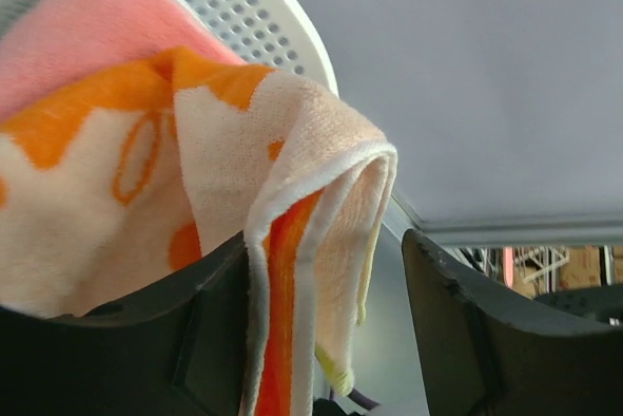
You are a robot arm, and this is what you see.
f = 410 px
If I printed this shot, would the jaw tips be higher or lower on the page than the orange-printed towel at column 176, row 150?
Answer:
lower
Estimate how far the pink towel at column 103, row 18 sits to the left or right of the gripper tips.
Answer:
left by 3.5 inches
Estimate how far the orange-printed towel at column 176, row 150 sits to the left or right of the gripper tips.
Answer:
left by 2.3 inches
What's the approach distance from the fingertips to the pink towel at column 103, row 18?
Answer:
2.6 inches
